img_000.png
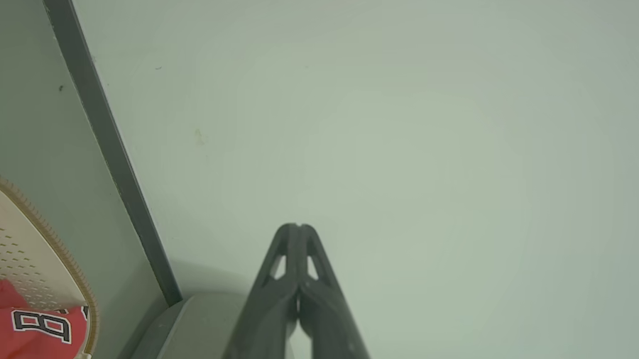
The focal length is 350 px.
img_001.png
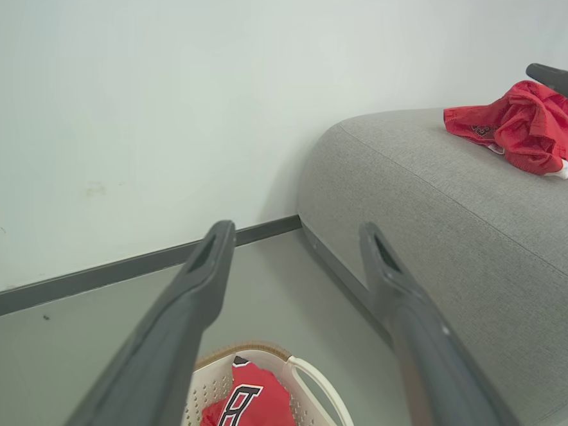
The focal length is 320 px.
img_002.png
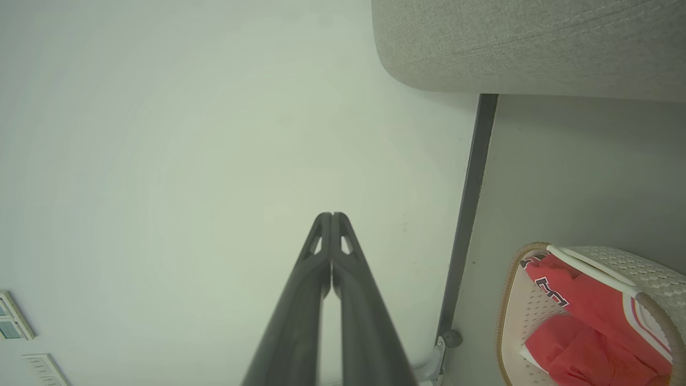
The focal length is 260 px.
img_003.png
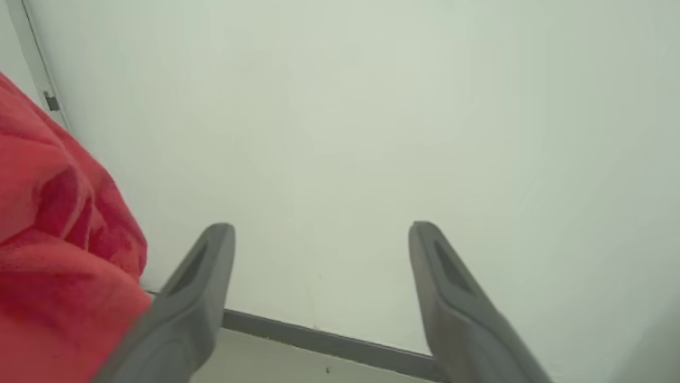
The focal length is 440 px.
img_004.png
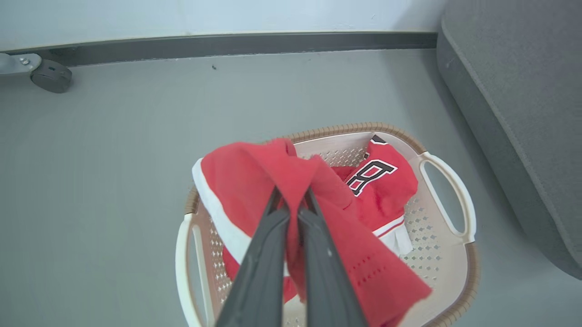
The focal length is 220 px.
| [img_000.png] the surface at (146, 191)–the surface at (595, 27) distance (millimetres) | 781 |
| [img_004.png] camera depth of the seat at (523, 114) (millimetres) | 319 |
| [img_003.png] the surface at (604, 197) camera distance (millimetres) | 483 |
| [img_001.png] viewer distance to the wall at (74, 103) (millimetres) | 410 |
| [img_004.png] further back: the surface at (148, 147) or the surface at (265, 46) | surface at (265, 46) |
